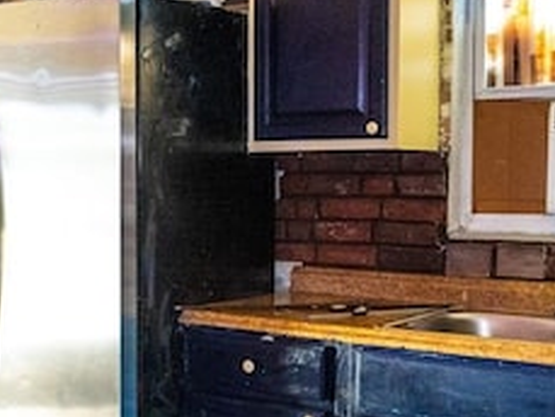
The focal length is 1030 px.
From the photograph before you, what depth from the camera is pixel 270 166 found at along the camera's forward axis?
329cm

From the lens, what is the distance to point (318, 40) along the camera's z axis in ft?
9.72

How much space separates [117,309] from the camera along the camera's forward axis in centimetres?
268

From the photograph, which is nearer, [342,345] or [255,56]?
[342,345]

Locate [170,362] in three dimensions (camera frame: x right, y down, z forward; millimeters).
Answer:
(-290, 421, 2791)

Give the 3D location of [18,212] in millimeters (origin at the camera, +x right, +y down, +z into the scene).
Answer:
(-720, 8, 2800)

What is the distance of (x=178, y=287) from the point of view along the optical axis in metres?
2.82

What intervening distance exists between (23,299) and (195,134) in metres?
0.67

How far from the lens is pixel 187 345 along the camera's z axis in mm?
2793

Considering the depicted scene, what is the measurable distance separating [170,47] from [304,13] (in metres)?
0.43

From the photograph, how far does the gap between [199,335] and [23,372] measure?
0.52 m

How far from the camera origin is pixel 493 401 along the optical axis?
2.38m

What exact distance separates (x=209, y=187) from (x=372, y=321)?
613 millimetres

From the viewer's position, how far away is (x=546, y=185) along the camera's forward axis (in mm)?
3048

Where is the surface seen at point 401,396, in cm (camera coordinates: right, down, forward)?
(28, 44, 248)

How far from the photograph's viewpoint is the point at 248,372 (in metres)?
2.68

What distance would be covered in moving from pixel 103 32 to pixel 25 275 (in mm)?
703

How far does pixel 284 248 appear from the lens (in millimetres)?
3323

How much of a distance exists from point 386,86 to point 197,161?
0.54 m

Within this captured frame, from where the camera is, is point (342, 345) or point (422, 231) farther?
point (422, 231)
